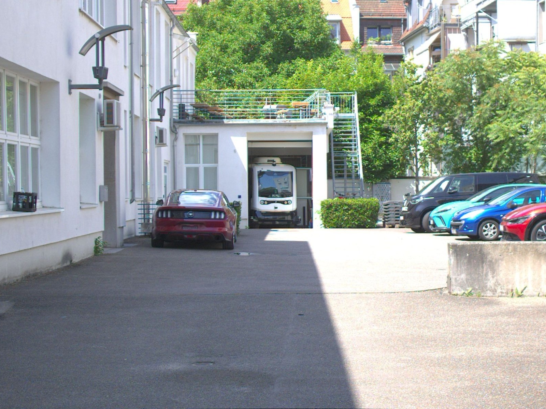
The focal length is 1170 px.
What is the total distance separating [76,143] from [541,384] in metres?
13.6

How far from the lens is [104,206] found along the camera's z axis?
23.3 meters

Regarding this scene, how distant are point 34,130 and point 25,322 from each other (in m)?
6.69

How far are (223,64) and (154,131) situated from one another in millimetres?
36004

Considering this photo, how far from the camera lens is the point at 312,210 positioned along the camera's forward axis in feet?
157

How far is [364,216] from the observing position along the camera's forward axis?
4130 cm

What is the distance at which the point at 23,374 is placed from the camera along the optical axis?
9.33 meters

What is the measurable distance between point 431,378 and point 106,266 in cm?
1237

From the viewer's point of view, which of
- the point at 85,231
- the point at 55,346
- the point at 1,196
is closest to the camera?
the point at 55,346

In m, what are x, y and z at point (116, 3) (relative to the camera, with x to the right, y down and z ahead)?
(-3.50, -4.49, 26.21)

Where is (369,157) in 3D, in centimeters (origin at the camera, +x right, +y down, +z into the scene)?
(439, -212, 5346)

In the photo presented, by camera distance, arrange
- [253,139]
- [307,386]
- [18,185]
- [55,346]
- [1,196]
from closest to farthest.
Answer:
[307,386]
[55,346]
[1,196]
[18,185]
[253,139]

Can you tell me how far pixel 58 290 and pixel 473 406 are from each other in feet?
29.9

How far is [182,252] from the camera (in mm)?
25036

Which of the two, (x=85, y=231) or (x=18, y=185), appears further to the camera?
(x=85, y=231)

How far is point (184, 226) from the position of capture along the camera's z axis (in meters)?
26.3

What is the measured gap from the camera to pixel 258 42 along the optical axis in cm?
7219

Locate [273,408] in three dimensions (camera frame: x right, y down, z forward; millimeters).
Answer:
(3, 1349, 7776)

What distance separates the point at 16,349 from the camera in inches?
421

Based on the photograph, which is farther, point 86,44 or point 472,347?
point 86,44

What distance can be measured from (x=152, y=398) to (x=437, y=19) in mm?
65282

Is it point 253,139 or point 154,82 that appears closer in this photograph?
point 154,82

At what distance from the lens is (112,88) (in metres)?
24.4
